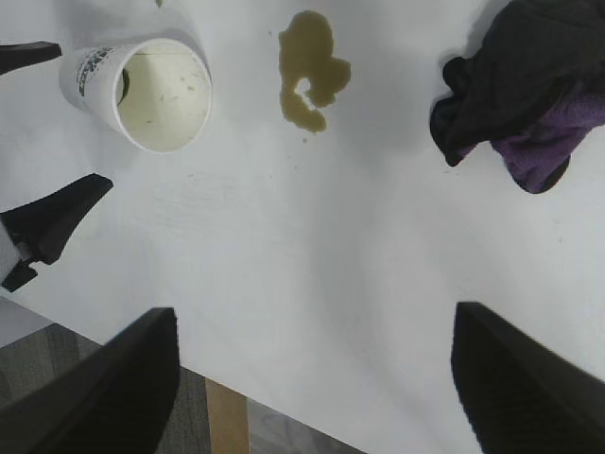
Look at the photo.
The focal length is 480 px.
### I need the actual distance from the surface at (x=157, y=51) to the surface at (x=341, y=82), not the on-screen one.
16.0 cm

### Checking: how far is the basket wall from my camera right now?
No basket wall in this image

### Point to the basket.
Not in this picture

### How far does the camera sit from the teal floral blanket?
Not in this picture

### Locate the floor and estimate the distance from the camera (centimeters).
(x=190, y=416), 180.3 cm

